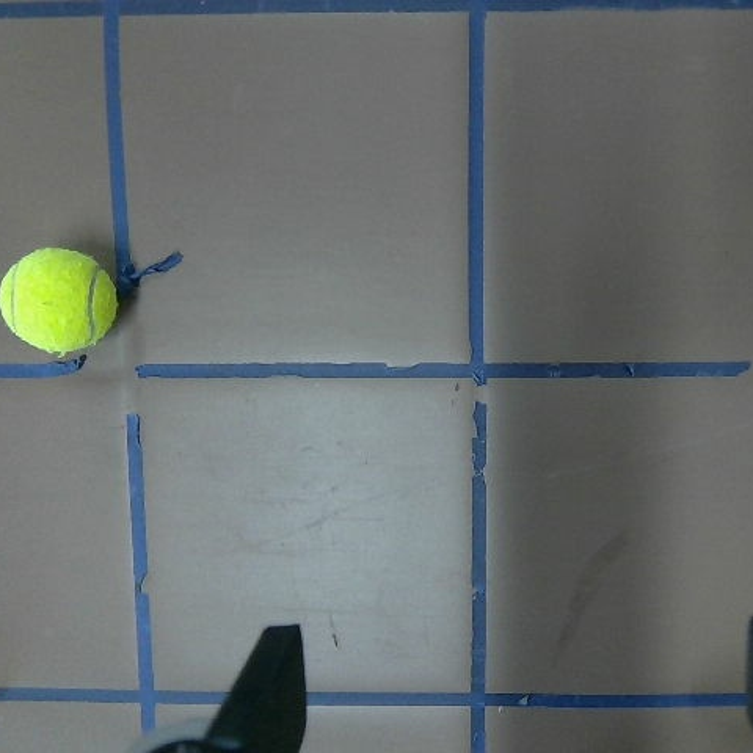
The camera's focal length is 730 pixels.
1. How far off is the tennis ball near (57, 301) from the hand's fingertips?
around 398 mm
